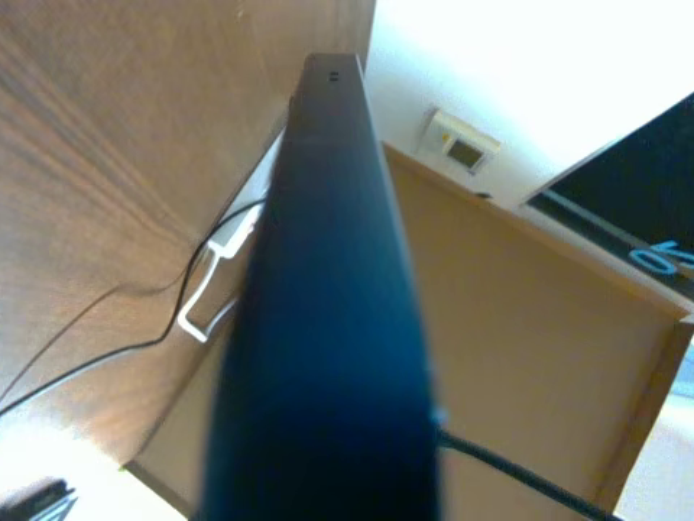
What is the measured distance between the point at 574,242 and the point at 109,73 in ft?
3.076

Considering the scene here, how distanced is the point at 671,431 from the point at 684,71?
2129 mm

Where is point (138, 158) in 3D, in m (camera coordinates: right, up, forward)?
(-0.148, 0.072, 0.326)

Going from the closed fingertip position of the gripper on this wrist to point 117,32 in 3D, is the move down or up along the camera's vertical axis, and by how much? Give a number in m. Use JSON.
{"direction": "up", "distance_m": 0.156}

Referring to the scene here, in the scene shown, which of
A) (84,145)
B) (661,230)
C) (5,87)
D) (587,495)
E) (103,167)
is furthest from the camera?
(587,495)

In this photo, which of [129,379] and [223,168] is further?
[129,379]

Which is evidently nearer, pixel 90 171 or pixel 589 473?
pixel 90 171

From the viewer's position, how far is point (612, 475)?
2.850 feet

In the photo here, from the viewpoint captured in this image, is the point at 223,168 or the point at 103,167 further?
the point at 223,168

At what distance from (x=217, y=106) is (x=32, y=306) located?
0.687ft

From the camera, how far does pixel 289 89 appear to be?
1.723 ft

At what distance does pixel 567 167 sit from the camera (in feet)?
2.472

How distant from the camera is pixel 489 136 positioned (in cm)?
79.1

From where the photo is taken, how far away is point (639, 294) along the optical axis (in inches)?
38.13

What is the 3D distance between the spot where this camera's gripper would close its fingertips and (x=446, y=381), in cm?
84.4

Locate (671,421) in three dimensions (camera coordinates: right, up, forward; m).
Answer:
(1.307, -0.650, 1.928)

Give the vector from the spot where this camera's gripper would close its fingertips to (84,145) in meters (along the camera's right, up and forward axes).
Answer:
(-0.149, 0.101, 0.173)

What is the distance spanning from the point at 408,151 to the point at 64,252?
795mm

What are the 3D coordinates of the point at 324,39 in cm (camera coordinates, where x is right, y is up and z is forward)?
(-2.6, 25.4, 53.9)

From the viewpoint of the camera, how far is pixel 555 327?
930mm

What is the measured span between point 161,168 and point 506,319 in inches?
29.51

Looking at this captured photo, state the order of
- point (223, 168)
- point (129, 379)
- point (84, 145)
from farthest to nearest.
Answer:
point (129, 379)
point (223, 168)
point (84, 145)

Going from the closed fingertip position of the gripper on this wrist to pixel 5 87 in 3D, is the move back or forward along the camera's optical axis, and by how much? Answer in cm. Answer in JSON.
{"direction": "forward", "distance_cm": 10.7}

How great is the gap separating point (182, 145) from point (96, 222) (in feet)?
0.310

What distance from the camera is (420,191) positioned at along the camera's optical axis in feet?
3.254

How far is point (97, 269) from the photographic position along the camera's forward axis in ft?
1.175

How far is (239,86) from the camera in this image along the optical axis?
408 millimetres
